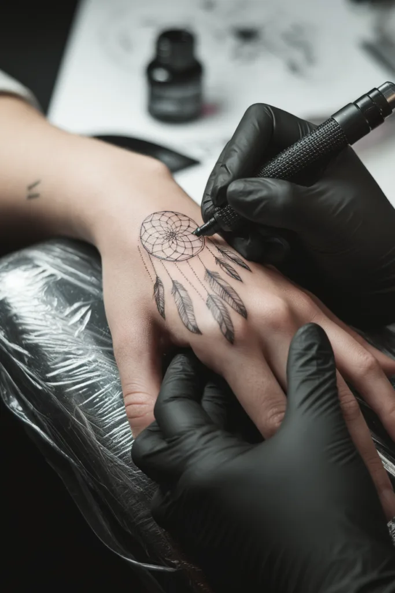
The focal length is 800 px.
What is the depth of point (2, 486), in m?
0.62
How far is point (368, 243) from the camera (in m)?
0.46
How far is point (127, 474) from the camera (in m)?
0.42
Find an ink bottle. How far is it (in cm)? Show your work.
Pixel: (175, 79)
Opposite edges: (175, 29), (175, 121)
Size in pixels = 121 - 29 = 92 px
Physical size: about 7.5 cm
Depth = focal length * physical size / size in pixels = 800 * 7.5 / 92 = 65.2 cm
